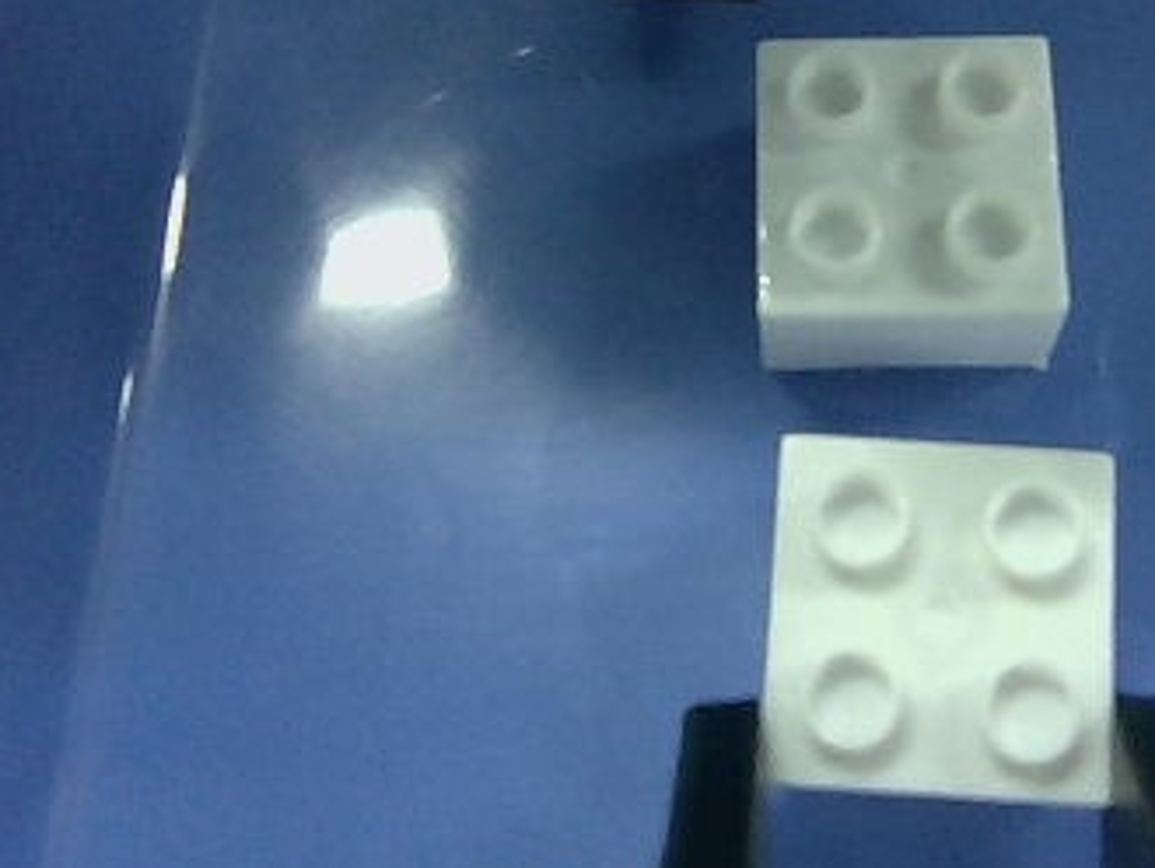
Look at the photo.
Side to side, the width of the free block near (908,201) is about 3 cm.
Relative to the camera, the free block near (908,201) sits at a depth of 17 cm.
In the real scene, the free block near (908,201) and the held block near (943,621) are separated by 4 cm, point to point.
